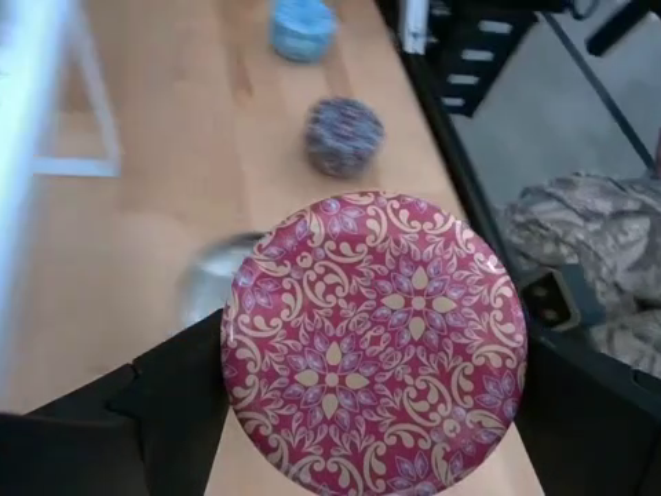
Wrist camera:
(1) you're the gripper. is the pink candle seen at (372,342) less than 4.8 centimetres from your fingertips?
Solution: yes
